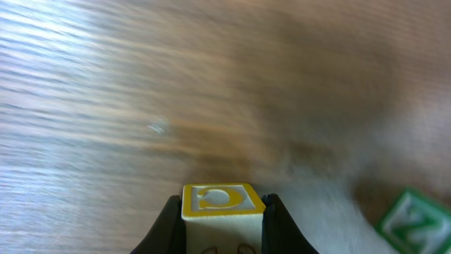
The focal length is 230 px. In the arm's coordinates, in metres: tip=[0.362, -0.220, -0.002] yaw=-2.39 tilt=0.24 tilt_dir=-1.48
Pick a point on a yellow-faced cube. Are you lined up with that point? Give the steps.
Yellow-faced cube: at (223, 207)
Going straight down, the gripper lands at: (224, 208)
Offset right in the picture ≈ -0.002 m
Offset up in the picture ≈ 0.011 m
Picture right, in the arm's axes = (cos(yaw), sin(yaw)) = (cos(-2.39), sin(-2.39)) = (-0.731, -0.683)
Picture up, in the arm's axes = (-sin(yaw), cos(yaw)) = (0.683, -0.731)
Move = offset right × picture right + offset up × picture up = -0.002 × (-0.731, -0.683) + 0.011 × (0.683, -0.731) = (0.009, -0.007) m
Goal = tip + move = (0.362, -0.220) + (0.009, -0.007) = (0.371, -0.227) m
Length of the move = √(0.009² + (-0.007)²) = 0.011 m
Lined up (within 0.02 m)? 0.011 < 0.02, so yes
